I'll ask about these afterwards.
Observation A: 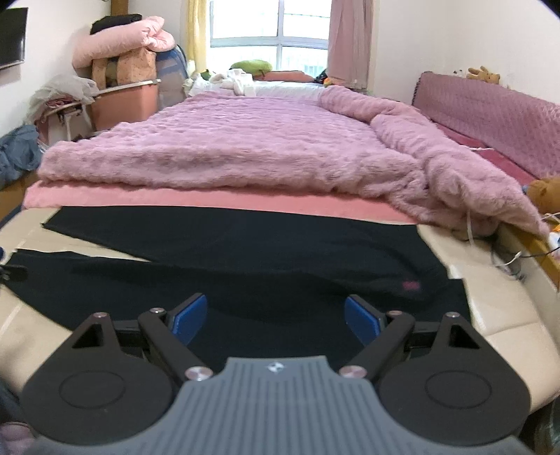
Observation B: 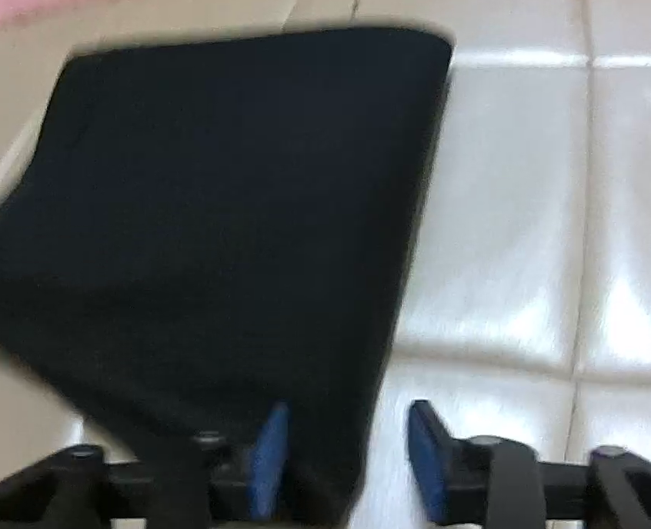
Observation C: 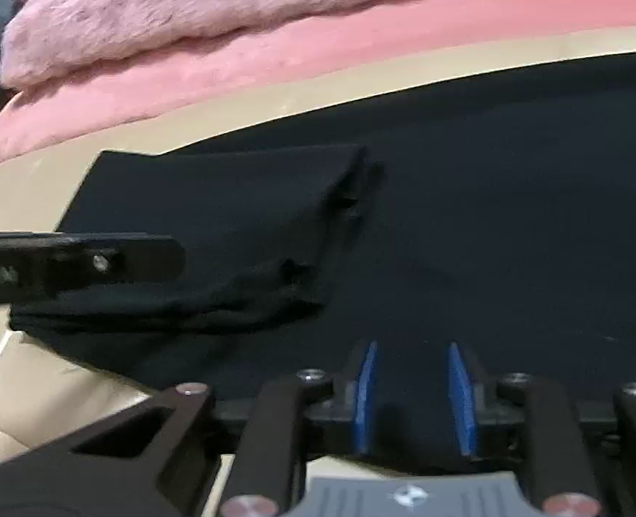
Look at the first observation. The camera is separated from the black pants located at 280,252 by 17.2 in.
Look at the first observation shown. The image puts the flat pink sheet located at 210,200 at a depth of 22.2 in.
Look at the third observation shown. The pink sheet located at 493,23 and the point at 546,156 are 6.6 in apart.
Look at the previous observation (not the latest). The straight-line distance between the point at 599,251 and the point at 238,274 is 5.6 in.
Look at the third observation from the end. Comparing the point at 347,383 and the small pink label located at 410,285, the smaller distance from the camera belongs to the point at 347,383.
